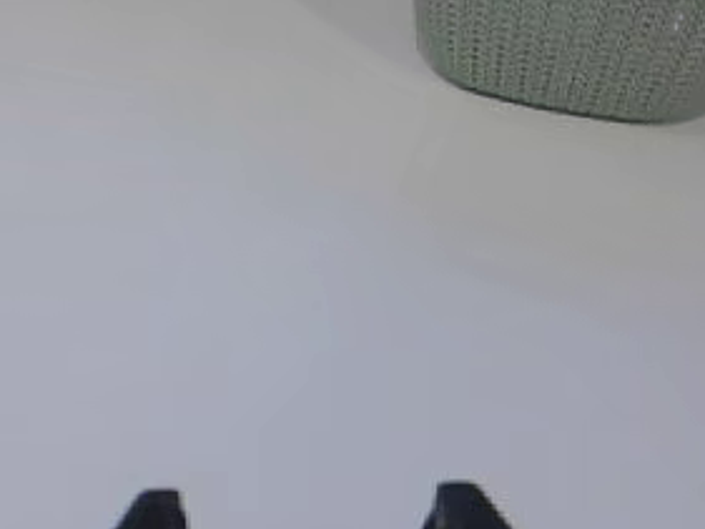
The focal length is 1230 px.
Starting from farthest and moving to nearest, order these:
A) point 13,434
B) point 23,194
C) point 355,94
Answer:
point 355,94, point 23,194, point 13,434

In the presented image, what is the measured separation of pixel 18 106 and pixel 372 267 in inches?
6.45

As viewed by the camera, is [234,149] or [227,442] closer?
[227,442]

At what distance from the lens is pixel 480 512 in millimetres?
111

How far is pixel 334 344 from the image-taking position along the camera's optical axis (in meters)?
0.425

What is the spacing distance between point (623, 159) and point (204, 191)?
0.166 meters

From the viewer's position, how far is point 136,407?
1.325 ft

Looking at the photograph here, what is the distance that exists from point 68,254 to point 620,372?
0.658 feet

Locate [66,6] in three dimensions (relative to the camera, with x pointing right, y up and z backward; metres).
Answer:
(-0.126, 0.114, -0.541)

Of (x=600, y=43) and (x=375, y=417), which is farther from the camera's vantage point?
(x=600, y=43)

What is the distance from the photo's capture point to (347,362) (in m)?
0.421

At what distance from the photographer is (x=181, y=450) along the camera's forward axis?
0.394 m

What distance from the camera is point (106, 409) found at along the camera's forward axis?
0.402 m

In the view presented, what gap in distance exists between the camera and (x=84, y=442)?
1.292 ft

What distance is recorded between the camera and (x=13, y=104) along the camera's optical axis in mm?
497

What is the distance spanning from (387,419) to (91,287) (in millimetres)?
117

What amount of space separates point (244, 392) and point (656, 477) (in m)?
0.136

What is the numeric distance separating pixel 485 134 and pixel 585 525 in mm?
177

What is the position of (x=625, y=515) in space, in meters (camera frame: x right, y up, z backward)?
(0.085, -0.078, -0.386)

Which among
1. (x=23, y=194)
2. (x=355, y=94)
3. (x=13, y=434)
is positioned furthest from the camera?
(x=355, y=94)

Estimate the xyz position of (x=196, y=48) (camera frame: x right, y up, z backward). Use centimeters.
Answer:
(-6.7, 9.3, -52.6)

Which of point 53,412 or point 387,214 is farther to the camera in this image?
point 387,214

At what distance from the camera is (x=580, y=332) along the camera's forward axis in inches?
17.07
